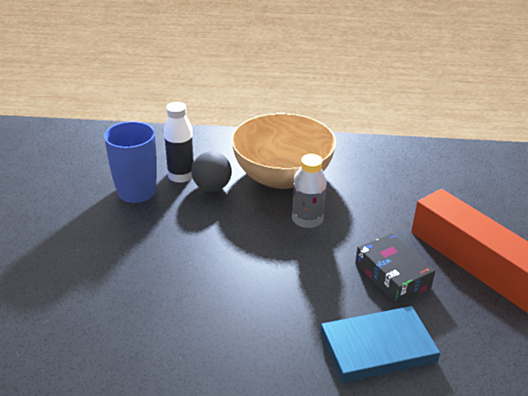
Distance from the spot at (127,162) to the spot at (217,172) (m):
0.142
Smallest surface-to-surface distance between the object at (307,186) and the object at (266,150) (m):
0.010
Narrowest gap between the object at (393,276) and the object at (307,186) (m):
0.098
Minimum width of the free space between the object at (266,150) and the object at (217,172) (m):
0.011
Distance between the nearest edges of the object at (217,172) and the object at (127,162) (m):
0.056
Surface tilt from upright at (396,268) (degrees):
90
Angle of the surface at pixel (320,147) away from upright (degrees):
31
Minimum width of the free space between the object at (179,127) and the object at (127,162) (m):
0.024
